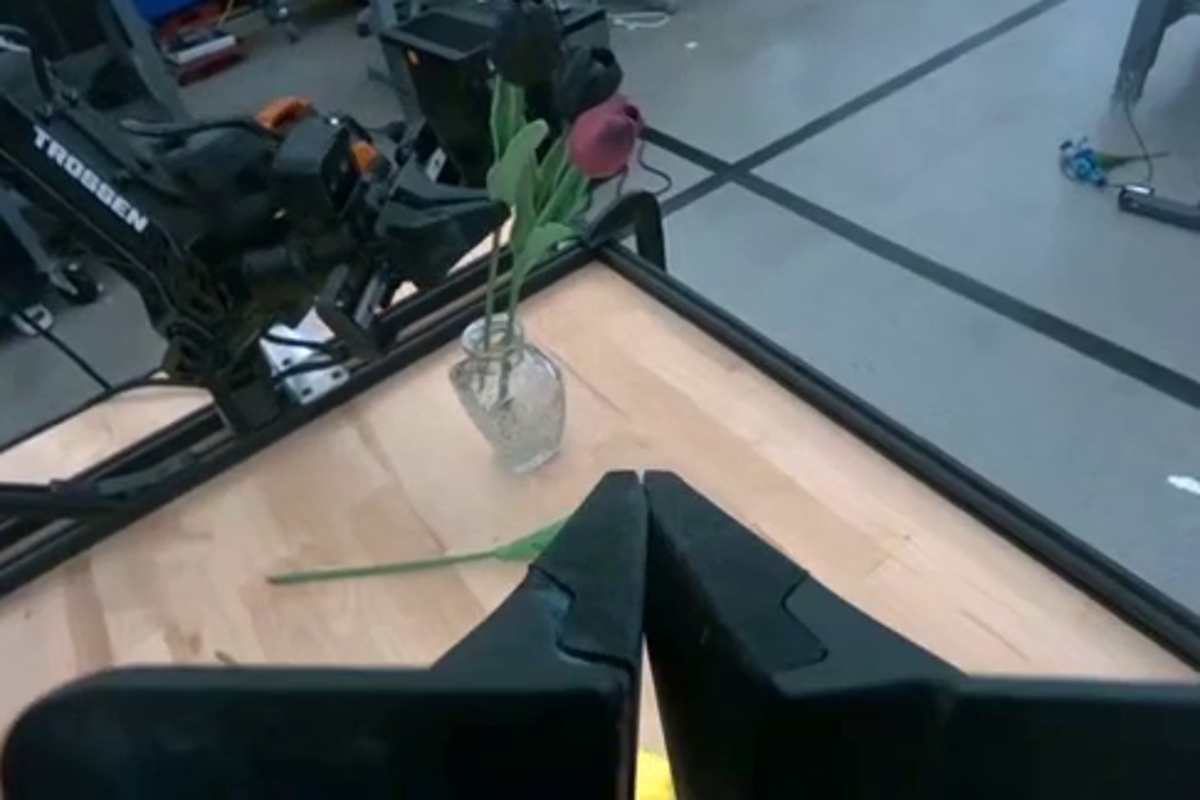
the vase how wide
7.4 cm
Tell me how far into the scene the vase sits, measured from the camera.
58.5 cm
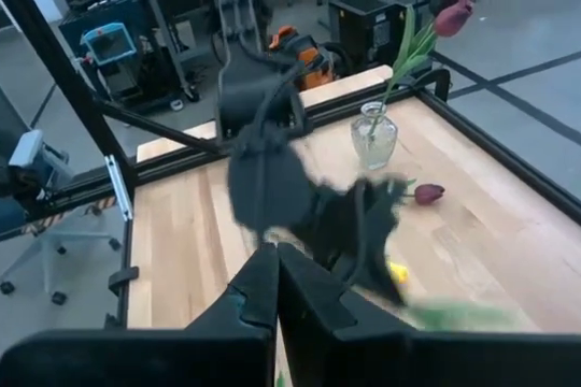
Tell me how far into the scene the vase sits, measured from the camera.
65.4 cm
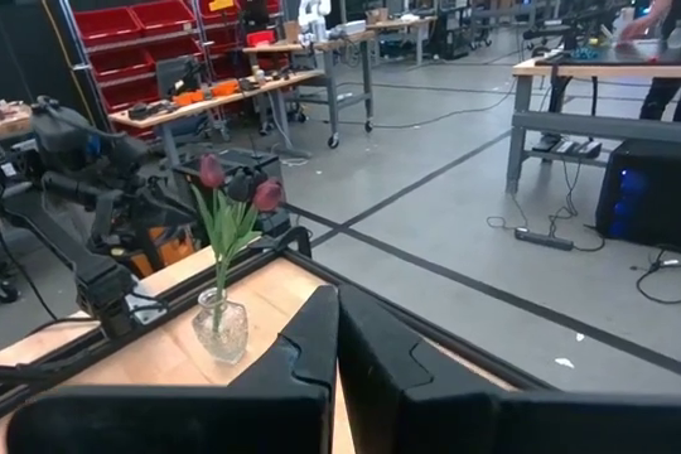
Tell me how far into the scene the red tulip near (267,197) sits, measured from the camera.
53.2 cm
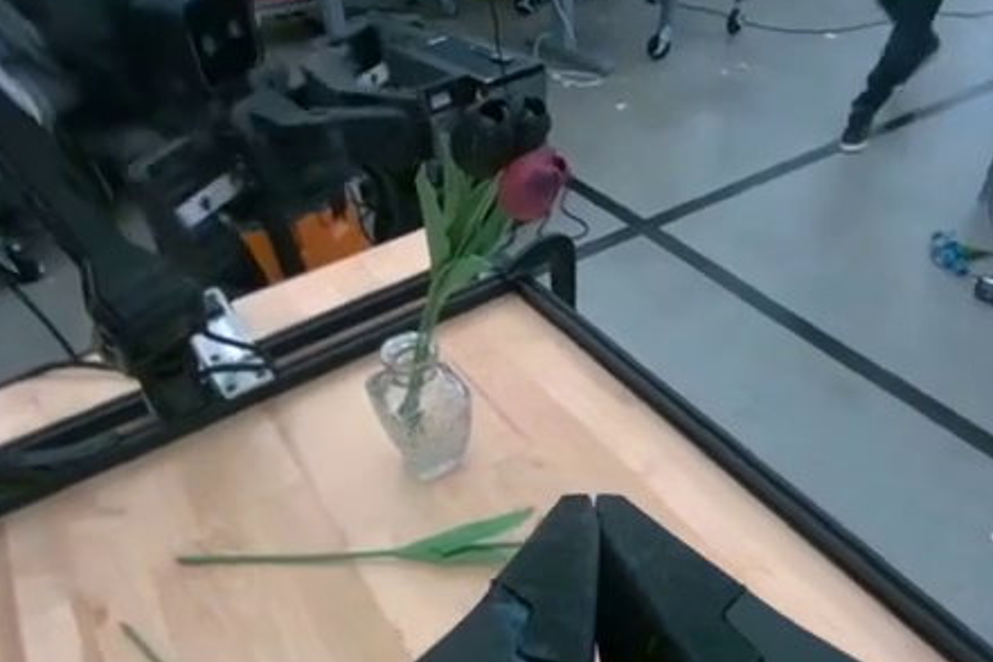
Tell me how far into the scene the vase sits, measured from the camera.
57.6 cm
